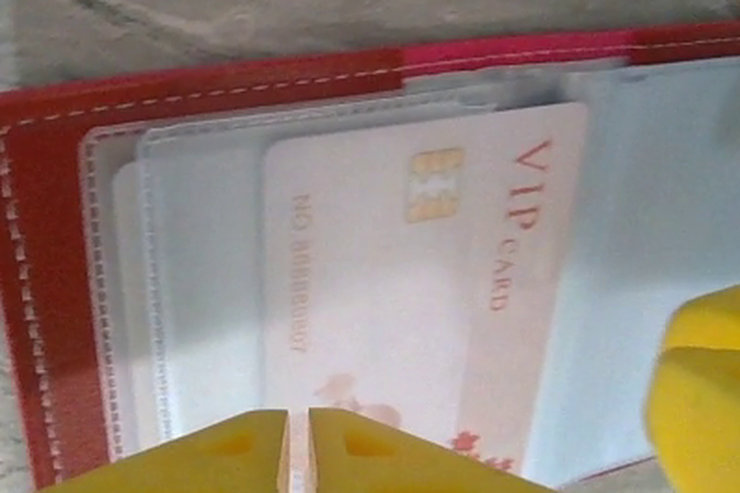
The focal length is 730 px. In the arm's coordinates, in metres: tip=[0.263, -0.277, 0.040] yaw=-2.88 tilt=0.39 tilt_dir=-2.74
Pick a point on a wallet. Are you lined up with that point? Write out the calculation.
Wallet: pixel (441, 239)
Where the gripper would land: (247, 358)
Gap right in the picture ~ 0.032 m
Gap up in the picture ~ 0.014 m
Picture right, in the arm's axes = (cos(yaw), sin(yaw)) = (cos(-2.88), sin(-2.88)) = (-0.966, -0.259)
Picture up, in the arm's axes = (-sin(yaw), cos(yaw)) = (0.259, -0.966)
Move = gap right * picture right + gap up * picture up = 0.032 * (-0.966, -0.259) + 0.014 * (0.259, -0.966) = (-0.027, -0.022) m
Goal = tip + move = (0.263, -0.277) + (-0.027, -0.022) = (0.236, -0.299) m
Length of the move = sqrt((-0.027)**2 + (-0.022)**2) = 0.035 m
Lined up (within 0.02 m)? 0.035 >= 0.02, so no
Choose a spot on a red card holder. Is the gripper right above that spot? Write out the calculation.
Red card holder: pixel (28, 131)
Where the gripper would land: (247, 358)
Gap right in the picture ~ -0.027 m
Gap up in the picture ~ 0.038 m
Picture right, in the arm's axes = (cos(yaw), sin(yaw)) = (cos(-2.88), sin(-2.88)) = (-0.966, -0.259)
Picture up, in the arm's axes = (-sin(yaw), cos(yaw)) = (0.259, -0.966)
Move = gap right * picture right + gap up * picture up = -0.027 * (-0.966, -0.259) + 0.038 * (0.259, -0.966) = (0.036, -0.030) m
Goal = tip + move = (0.263, -0.277) + (0.036, -0.030) = (0.299, -0.307) m
Length of the move = sqrt(0.036**2 + (-0.030)**2) = 0.047 m
Lined up (within 0.02 m)? 0.047 >= 0.02, so no
